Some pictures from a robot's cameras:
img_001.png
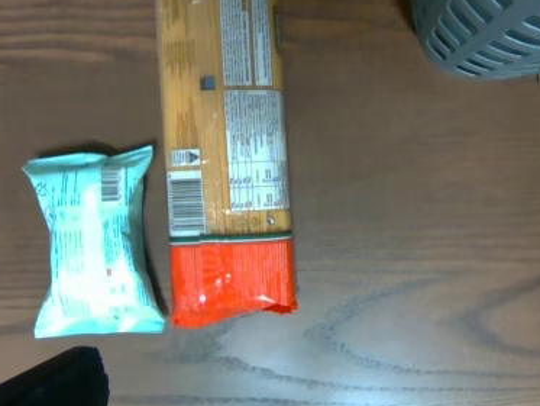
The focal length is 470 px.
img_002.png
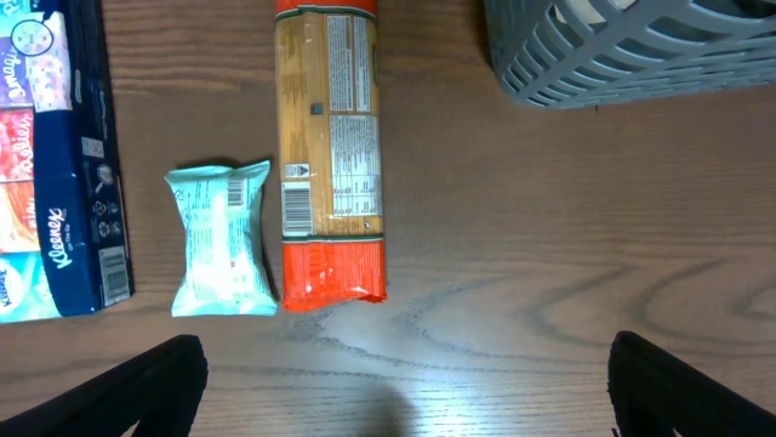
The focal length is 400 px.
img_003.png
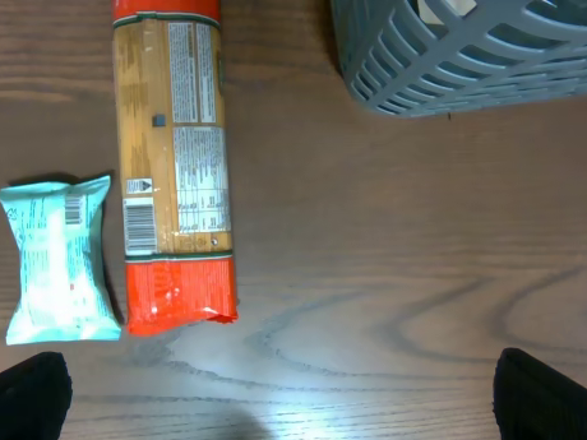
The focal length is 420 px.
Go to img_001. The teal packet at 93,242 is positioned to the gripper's left.
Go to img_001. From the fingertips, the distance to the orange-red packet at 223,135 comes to 23.9cm.
